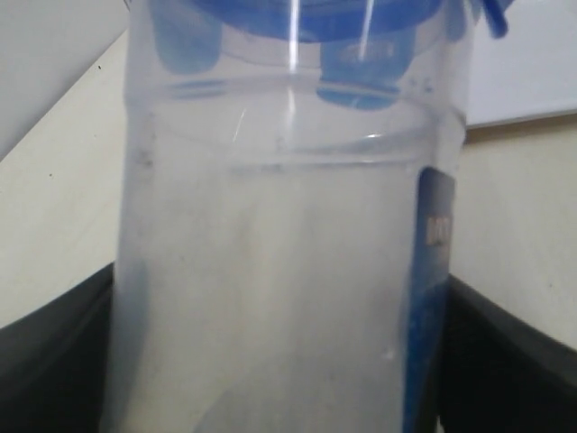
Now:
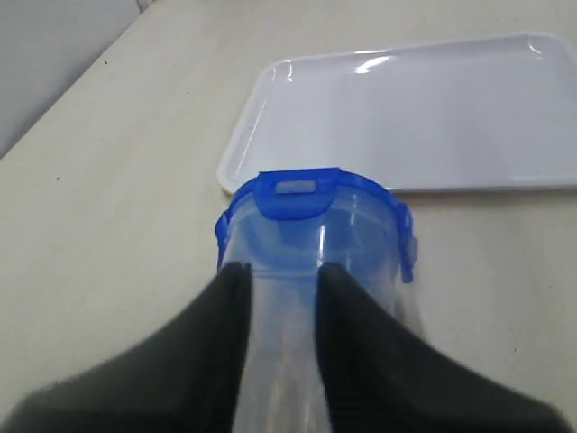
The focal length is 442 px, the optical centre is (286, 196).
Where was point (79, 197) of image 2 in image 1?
[73, 188]
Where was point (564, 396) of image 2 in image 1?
out of view
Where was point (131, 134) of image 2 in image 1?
[124, 125]
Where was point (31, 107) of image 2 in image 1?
[26, 114]
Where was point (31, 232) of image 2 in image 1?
[25, 226]
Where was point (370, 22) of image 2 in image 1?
out of view
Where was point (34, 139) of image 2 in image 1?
[30, 142]
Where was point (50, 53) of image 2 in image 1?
[43, 60]
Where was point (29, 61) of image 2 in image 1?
[21, 68]
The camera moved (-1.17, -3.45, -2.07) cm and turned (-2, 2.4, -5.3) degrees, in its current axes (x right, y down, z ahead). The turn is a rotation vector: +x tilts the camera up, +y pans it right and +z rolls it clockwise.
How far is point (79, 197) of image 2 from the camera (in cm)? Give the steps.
Same point in image 1: (73, 188)
Lens distortion: small
Without the rotation = (73, 188) rotated by (2, -2.4, 5.3) degrees = (52, 151)
Parallax in y = 151 - 197 = -46 px
Pixels from centre = 151 - 196 = -45 px
Depth = (focal length * move down - pixels from centre * move ahead) / parallax = (442 * (-3.45) - (-45) * (-2.07)) / (-46) = (-1524.9 - 93.15) / (-46) = -1618.05 / (-46) = 35.2 cm
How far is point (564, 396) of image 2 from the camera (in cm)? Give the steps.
Same point in image 1: out of view, so can't triangulate
Estimated depth ~ 18.2 cm
